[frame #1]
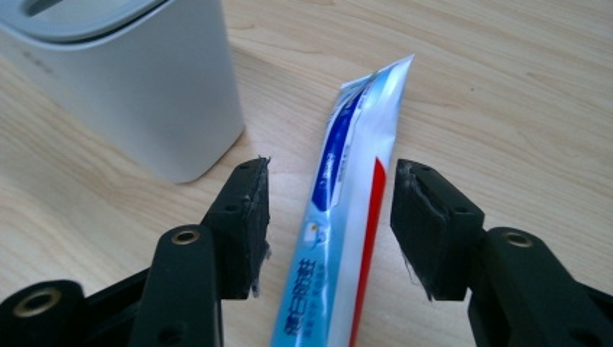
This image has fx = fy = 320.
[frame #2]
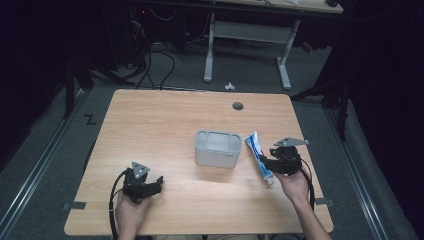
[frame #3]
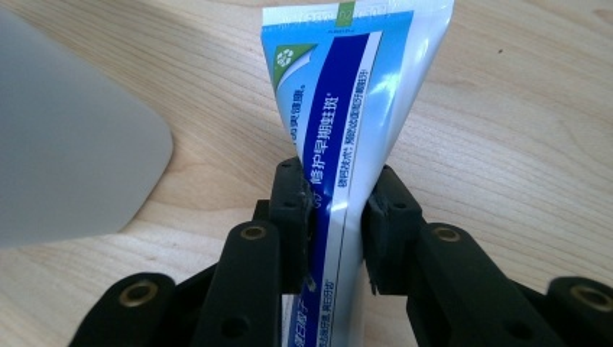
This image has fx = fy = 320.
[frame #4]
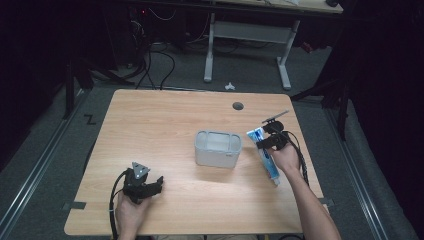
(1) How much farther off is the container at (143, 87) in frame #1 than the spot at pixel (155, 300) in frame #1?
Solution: 7.0 cm.
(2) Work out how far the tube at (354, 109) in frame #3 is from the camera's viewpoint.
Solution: 7.5 cm.
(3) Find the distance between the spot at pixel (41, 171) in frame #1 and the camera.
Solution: 20.1 cm.
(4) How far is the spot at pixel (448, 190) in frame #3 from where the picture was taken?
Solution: 15.4 cm.
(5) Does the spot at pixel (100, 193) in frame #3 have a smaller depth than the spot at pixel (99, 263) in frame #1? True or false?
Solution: True.
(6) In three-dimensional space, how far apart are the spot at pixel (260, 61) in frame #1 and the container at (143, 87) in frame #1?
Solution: 14.1 cm.
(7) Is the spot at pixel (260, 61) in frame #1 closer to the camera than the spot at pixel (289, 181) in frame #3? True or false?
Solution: False.
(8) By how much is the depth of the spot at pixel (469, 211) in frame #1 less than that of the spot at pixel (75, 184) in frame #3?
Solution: 3.8 cm.
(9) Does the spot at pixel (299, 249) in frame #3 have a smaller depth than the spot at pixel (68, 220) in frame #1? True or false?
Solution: True.
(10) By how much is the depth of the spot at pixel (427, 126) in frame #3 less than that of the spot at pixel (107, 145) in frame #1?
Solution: 5.3 cm.
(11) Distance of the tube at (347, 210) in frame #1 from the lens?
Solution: 15.6 cm.
